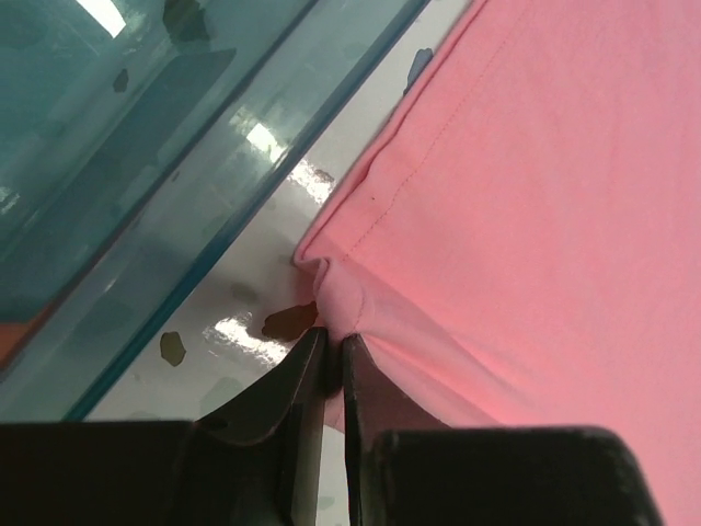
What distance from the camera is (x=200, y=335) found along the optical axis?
0.510 feet

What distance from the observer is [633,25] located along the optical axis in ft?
0.692

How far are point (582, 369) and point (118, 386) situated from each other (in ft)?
0.882

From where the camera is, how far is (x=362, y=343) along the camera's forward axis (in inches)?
4.97

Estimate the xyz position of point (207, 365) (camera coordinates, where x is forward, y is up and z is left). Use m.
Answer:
(0.160, -0.037, 0.056)

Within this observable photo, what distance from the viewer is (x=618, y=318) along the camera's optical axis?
286mm

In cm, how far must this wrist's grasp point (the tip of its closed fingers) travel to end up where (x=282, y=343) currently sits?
3.3

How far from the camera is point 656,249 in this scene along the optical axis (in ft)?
0.936

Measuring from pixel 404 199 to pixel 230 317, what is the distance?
8.4 centimetres

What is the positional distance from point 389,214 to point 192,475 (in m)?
0.151

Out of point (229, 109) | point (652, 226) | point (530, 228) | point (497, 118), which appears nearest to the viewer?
point (229, 109)

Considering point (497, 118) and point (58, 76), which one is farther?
point (497, 118)

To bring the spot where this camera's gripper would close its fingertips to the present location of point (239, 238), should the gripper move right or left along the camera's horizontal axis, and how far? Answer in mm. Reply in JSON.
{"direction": "left", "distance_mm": 34}

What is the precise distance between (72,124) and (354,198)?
3.67 inches

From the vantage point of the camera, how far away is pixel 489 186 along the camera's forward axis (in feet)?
0.645

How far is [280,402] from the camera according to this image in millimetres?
83

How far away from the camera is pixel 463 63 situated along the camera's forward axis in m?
0.173

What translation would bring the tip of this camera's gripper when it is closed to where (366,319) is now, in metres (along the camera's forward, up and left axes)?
(0.031, 0.002, -0.012)

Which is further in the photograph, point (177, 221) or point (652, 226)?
point (652, 226)

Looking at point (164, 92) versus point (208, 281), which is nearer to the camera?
point (164, 92)

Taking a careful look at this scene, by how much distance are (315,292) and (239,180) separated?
0.050 m

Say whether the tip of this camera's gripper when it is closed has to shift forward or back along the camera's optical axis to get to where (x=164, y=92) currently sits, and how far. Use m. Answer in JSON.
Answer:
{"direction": "back", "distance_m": 0.020}

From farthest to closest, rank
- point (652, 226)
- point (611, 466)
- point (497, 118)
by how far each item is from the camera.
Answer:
point (652, 226), point (497, 118), point (611, 466)

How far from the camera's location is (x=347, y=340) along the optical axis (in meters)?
0.129

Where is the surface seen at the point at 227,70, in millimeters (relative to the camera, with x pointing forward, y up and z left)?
(134, 62, 41)

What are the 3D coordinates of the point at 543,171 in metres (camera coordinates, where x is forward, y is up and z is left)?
(0.211, 0.047, -0.093)

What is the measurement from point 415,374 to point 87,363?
13.5cm
